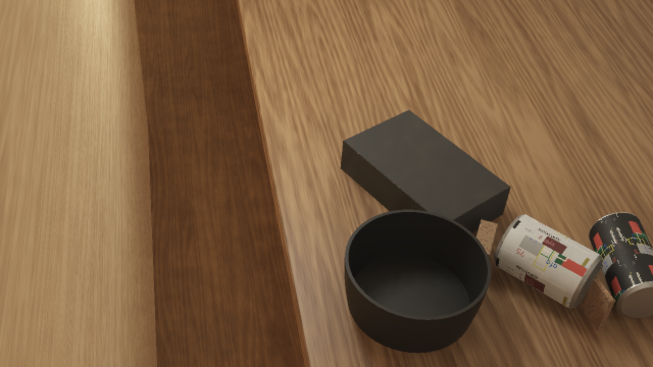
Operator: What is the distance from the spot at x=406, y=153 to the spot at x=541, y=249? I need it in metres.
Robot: ~0.234 m
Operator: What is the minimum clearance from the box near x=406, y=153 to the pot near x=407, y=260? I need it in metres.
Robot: ~0.005 m
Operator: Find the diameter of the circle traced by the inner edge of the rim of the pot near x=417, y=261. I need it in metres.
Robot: ~0.161 m
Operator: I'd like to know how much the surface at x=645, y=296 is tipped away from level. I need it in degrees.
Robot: ~90°
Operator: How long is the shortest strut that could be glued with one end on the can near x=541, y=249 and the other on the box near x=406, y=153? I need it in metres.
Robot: ~0.047 m
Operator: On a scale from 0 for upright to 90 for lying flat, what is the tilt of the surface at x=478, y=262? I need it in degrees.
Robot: ~4°
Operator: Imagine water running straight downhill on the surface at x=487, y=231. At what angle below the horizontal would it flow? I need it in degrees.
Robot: ~0°
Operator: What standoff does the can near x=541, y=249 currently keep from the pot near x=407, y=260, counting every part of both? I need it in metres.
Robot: ~0.031 m
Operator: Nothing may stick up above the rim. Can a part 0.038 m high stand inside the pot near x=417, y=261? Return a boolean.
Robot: true
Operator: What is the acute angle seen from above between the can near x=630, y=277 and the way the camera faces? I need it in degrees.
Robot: ~7°
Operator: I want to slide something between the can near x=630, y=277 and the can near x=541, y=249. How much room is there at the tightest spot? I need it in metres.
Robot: ~0.008 m
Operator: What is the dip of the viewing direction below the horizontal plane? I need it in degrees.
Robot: ~43°
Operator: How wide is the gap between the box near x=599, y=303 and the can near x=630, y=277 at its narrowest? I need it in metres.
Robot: ~0.020 m
